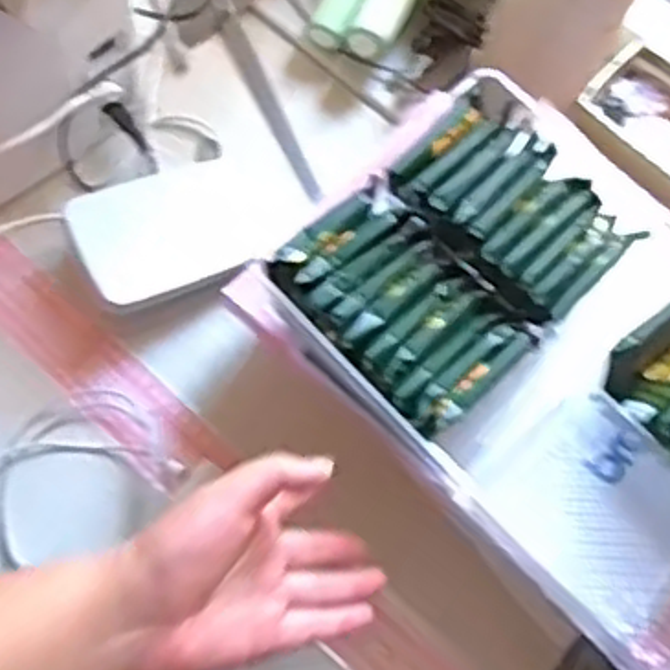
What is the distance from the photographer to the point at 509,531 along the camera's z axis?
23.29 inches

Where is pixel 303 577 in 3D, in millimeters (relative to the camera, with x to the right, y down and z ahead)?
(-17, 127, 569)

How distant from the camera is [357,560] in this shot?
59.4 centimetres

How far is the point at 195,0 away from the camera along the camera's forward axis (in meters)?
0.855

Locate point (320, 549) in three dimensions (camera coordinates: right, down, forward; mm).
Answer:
(-9, 116, 586)

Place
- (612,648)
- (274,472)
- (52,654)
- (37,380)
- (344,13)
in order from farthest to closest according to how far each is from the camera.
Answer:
(344,13) → (37,380) → (612,648) → (274,472) → (52,654)

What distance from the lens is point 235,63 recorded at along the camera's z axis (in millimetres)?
859

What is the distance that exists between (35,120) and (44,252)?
0.114 meters

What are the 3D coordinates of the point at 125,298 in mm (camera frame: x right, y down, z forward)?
(-142, -25, 704)

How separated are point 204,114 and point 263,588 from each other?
1.417 ft

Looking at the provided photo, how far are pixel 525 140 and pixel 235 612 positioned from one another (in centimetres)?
32.7

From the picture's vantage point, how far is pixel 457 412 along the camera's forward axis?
0.578m

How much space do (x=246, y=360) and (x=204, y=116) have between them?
0.214 m

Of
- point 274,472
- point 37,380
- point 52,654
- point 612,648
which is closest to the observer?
point 52,654

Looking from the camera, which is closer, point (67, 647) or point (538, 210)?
point (67, 647)

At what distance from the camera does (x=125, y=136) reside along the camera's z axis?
0.799m

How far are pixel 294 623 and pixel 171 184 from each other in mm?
365

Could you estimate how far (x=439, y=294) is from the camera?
23.68 inches

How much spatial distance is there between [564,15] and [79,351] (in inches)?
16.54

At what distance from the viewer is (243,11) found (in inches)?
34.36

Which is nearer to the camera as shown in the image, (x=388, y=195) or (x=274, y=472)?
(x=274, y=472)

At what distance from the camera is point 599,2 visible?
706 millimetres

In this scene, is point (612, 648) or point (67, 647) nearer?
point (67, 647)
